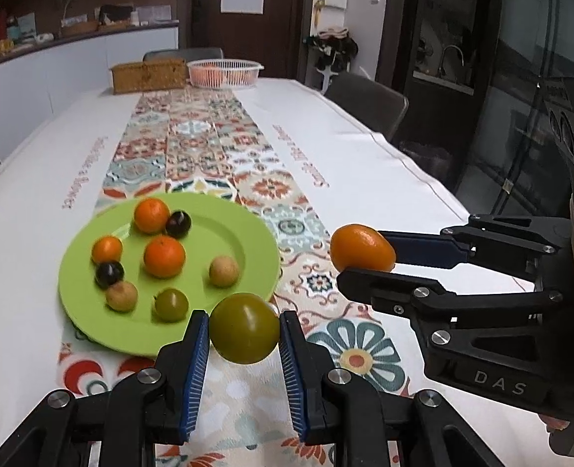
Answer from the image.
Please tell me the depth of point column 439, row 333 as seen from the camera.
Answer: 3.8 in
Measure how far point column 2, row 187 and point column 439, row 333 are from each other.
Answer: 24.7 in
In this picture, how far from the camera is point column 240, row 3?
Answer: 71.6 in
